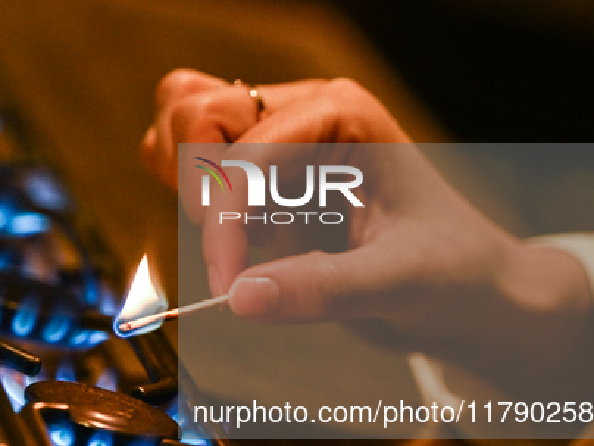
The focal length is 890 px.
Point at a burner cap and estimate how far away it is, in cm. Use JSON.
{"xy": [105, 409], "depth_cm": 37.8}
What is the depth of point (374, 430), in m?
0.511
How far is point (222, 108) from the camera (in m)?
0.541
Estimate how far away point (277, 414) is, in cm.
49.5
